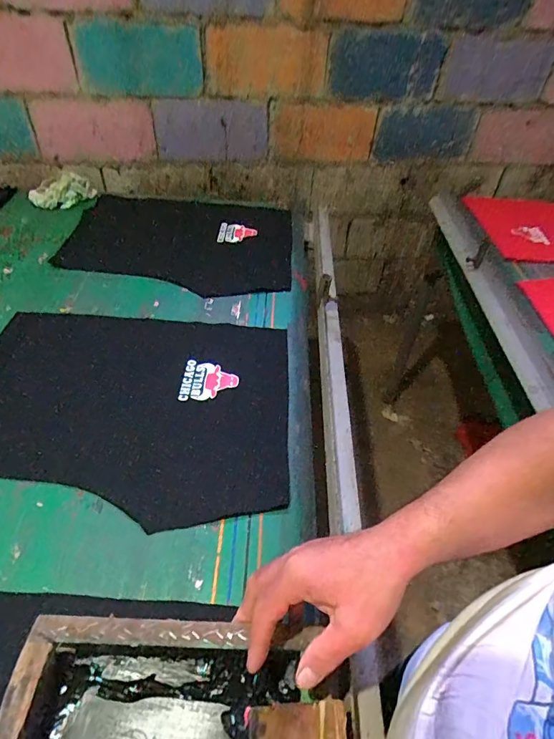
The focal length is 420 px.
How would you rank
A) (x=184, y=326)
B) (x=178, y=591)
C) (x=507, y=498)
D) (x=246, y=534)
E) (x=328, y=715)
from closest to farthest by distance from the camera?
(x=328, y=715) < (x=507, y=498) < (x=178, y=591) < (x=246, y=534) < (x=184, y=326)

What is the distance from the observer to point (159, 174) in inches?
63.46

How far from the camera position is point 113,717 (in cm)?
37.6

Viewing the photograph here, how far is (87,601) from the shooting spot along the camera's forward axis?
44.2 cm

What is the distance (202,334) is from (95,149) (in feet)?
3.952

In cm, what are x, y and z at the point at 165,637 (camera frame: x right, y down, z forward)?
(-10.1, 24.4, 38.5)

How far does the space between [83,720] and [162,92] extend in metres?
1.637

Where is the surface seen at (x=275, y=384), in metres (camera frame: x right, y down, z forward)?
(-0.003, 0.024, 0.670)

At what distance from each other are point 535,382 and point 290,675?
23.78 inches

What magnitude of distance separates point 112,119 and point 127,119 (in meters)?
0.048

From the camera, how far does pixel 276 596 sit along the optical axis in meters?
0.343

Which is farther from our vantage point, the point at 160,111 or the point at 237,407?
the point at 160,111

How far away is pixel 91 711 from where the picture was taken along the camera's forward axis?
37.7 centimetres

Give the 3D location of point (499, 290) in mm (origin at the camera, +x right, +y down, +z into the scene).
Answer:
(484, -172, 921)

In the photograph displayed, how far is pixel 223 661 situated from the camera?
404 mm

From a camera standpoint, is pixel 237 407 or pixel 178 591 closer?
pixel 178 591

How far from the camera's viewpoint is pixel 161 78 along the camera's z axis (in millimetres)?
1367

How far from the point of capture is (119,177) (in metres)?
1.599

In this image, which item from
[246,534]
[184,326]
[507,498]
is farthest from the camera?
[184,326]

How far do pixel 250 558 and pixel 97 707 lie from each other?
189 mm

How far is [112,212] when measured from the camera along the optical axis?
3.336 ft

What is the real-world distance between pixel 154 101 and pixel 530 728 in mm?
1772

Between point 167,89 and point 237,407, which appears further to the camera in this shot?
point 167,89
